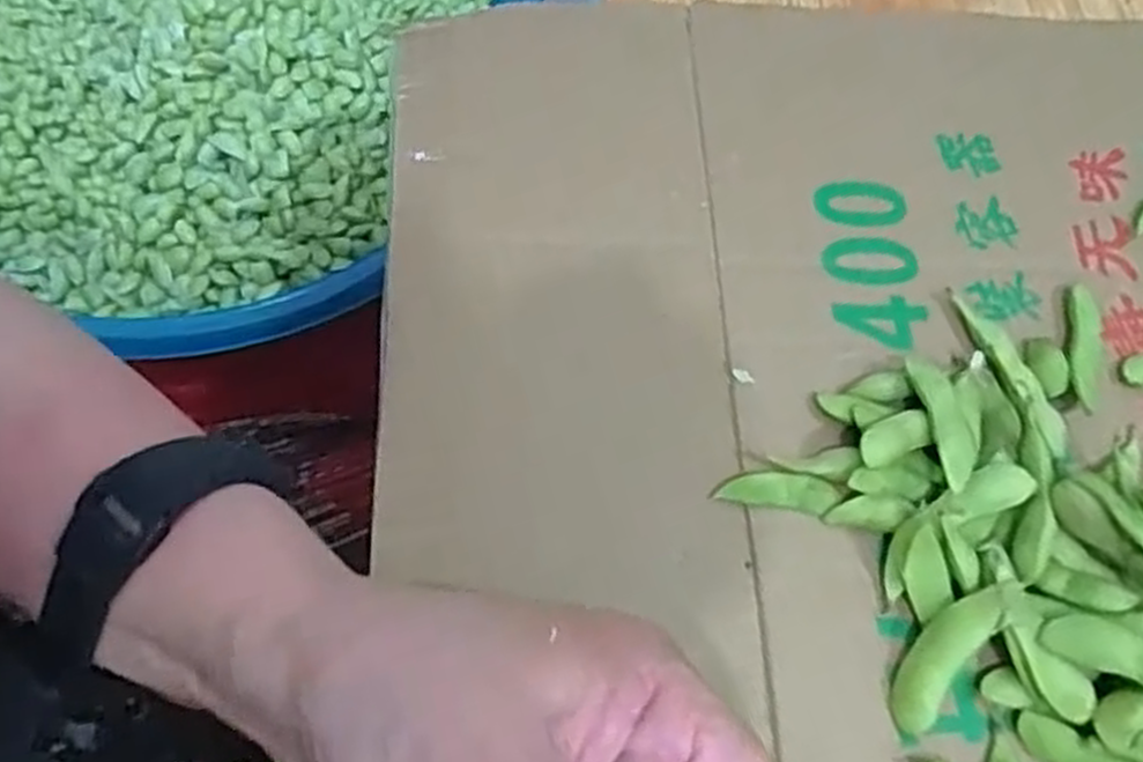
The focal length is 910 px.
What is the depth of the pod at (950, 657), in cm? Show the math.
Endpoints: (1007, 584), (902, 736)
Real span ≈ 5.3 cm
Span in pixels = √((1007 − 902)² + (736 − 584)²) = 185 px
Depth = focal length × real span ÷ span in pixels = 910 × 5.3 ÷ 185 = 26.1 cm
